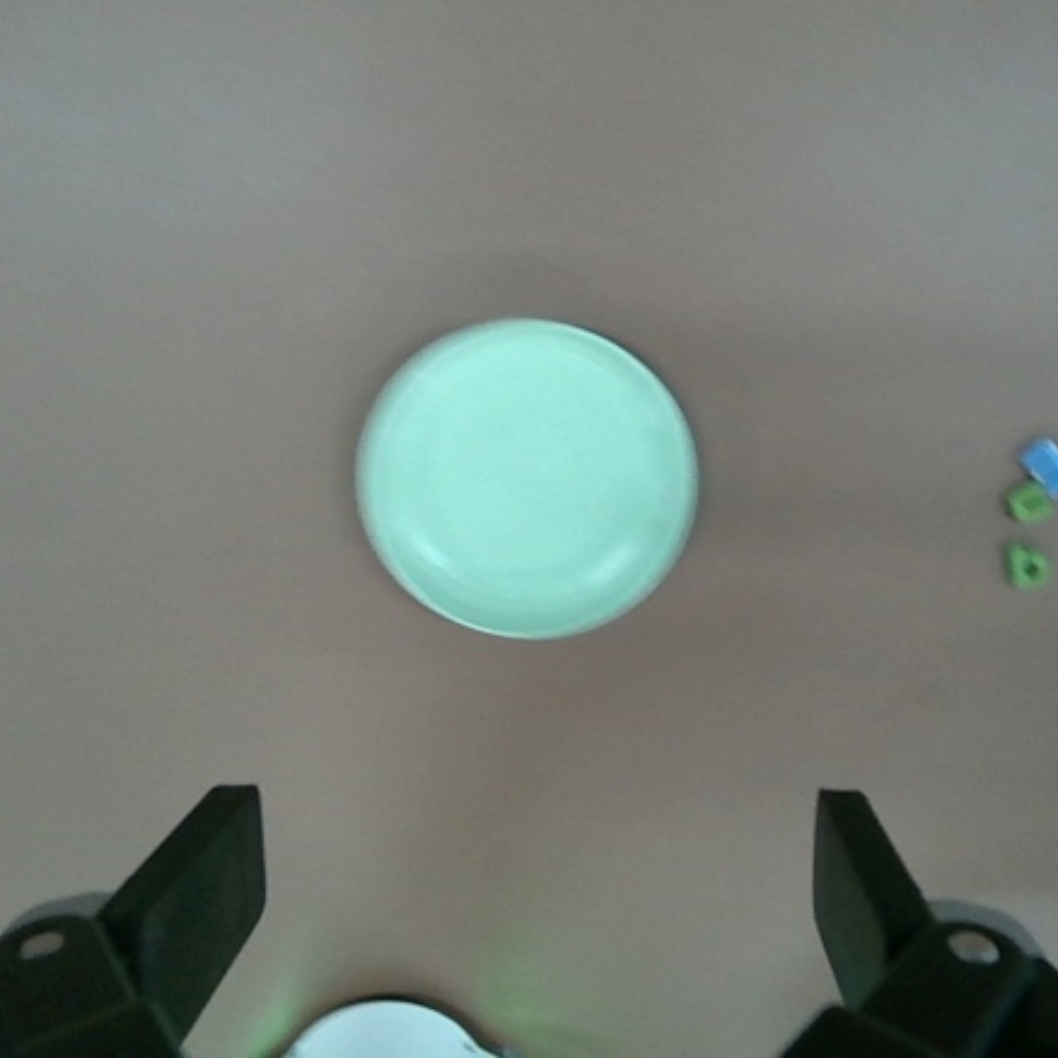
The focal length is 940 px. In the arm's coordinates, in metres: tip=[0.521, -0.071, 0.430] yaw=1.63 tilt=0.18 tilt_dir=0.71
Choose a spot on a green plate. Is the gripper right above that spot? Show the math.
Green plate: pixel (527, 455)
Spot straight below the gripper: (501, 429)
Offset right in the picture ≈ 0.015 m
Offset up in the picture ≈ -0.017 m
Picture right, in the arm's axes = (cos(yaw), sin(yaw)) = (cos(1.63), sin(1.63)) = (-0.059, 0.998)
Picture up, in the arm's axes = (-sin(yaw), cos(yaw)) = (-0.998, -0.059)
Move = offset right × picture right + offset up × picture up = 0.015 × (-0.059, 0.998) + (-0.017) × (-0.998, -0.059) = (0.016, 0.016) m
Target = tip + move = (0.521, -0.071) + (0.016, 0.016) = (0.537, -0.055) m
Length of the move = √(0.016² + 0.016²) = 0.023 m
Lined up (within 0.02 m)? 0.023 ≥ 0.02, so no
